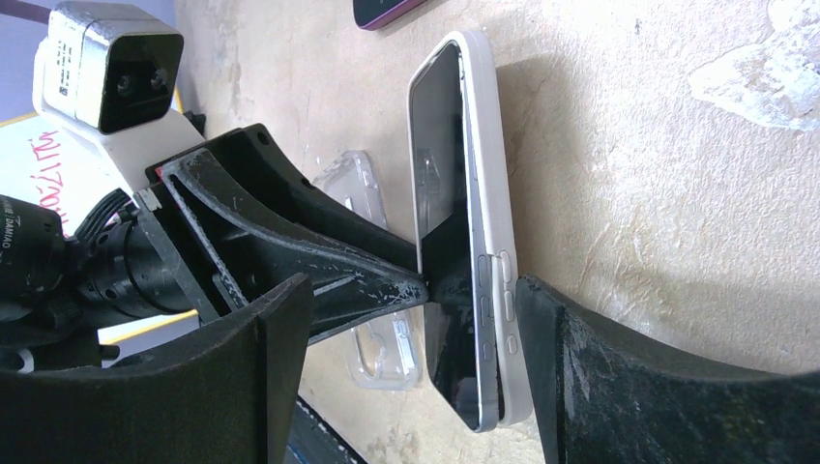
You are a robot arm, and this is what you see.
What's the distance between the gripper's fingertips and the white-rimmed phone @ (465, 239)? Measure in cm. 2.6
